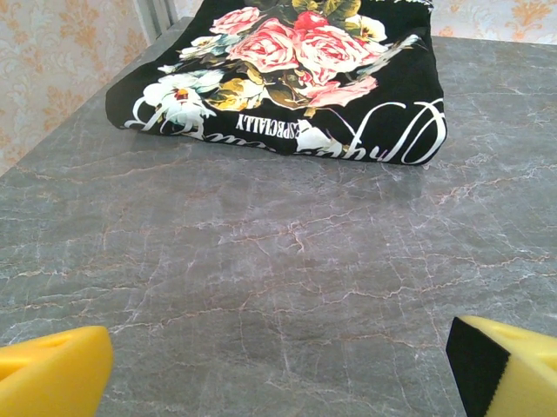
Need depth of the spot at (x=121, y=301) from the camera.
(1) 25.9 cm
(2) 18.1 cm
(2)
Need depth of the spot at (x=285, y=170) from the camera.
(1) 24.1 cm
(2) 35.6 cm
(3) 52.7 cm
(1)
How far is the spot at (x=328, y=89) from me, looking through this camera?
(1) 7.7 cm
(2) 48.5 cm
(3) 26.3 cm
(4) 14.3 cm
(3)
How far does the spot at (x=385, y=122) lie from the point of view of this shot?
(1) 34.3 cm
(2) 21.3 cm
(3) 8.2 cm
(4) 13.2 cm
(2)
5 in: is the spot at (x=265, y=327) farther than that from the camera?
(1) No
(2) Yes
(2)
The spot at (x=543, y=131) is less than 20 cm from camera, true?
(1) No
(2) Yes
(1)
